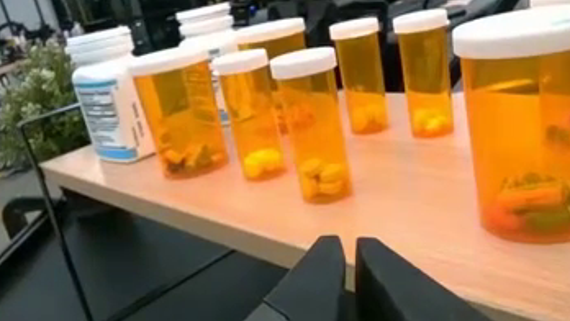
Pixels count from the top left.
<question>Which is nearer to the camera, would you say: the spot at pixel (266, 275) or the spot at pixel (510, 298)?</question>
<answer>spot at pixel (510, 298)</answer>
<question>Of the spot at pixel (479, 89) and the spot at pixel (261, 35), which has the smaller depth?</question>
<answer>spot at pixel (479, 89)</answer>
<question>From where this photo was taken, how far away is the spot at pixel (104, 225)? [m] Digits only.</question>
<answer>0.655</answer>
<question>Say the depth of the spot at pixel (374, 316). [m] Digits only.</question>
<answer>0.085</answer>
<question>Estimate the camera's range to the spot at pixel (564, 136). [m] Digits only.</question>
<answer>0.152</answer>
